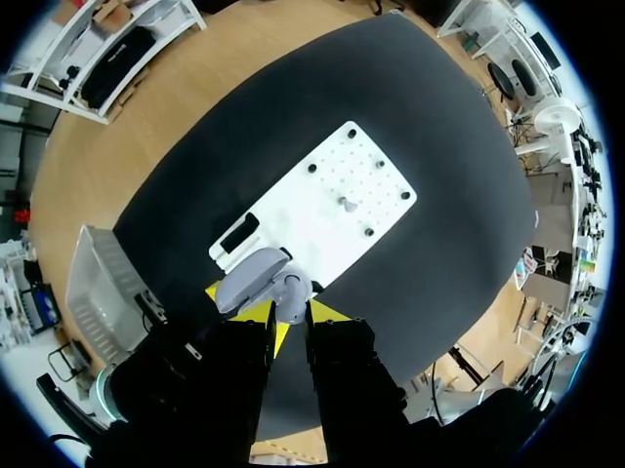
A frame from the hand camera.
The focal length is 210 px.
In the real scene, point (226, 211) and point (299, 153) are separated by 13.8 centimeters, point to point.
Between point (226, 211) and point (149, 151), the more distant from the lens is point (149, 151).
The range from the camera to point (299, 153) is 28.8 centimeters.
The estimated depth of point (209, 72) from the camera is 98.0 centimeters.
Point (436, 189) has a depth from the camera of 28.5 centimeters.
